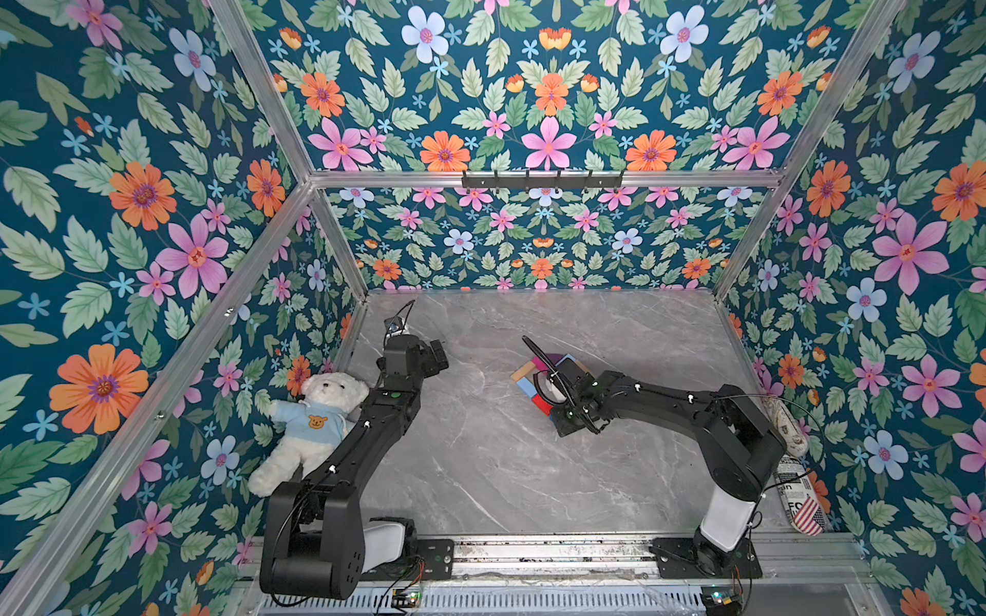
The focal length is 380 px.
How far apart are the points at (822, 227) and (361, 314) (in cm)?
125.9
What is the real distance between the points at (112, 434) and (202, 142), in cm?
49.7
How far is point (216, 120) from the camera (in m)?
0.695
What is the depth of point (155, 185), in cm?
58.5
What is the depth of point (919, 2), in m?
0.647
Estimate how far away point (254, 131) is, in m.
0.789
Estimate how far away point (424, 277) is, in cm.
122.2
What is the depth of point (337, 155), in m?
0.920
